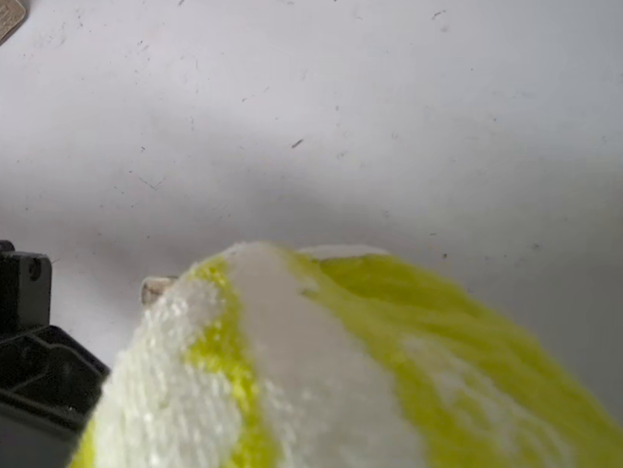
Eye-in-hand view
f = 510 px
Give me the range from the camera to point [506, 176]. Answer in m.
Maybe 0.323 metres.
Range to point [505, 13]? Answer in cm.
It's about 35.2 centimetres away.
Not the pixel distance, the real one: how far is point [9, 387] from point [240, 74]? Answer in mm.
Around 286 millimetres, point to point.
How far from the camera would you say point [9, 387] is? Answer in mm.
I'd say 124 millimetres.
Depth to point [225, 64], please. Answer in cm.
Close to 37.3 centimetres.
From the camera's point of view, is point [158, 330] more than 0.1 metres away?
no
